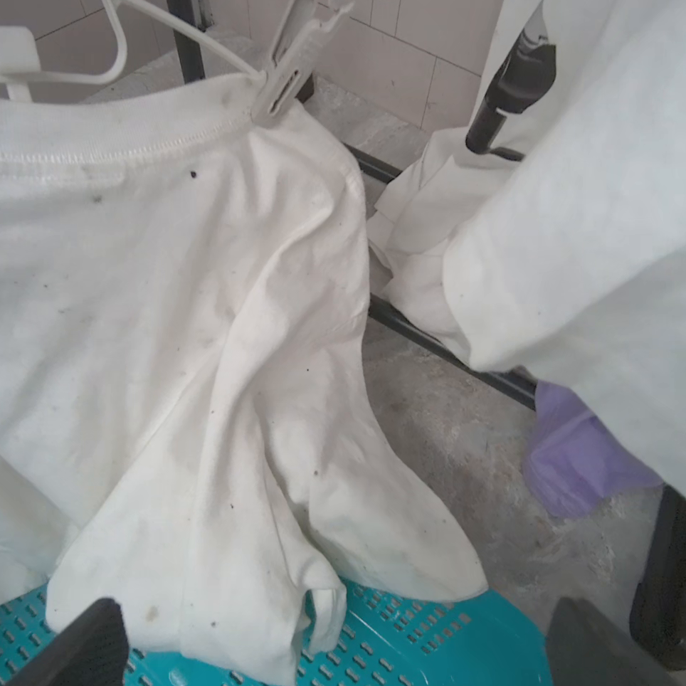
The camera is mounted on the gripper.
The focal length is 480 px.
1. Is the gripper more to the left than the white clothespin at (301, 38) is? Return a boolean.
false
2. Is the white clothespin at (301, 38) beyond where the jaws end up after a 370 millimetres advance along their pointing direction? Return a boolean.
false
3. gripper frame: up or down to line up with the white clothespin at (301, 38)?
up
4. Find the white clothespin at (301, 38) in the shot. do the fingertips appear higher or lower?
lower
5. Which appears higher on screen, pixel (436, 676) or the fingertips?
the fingertips
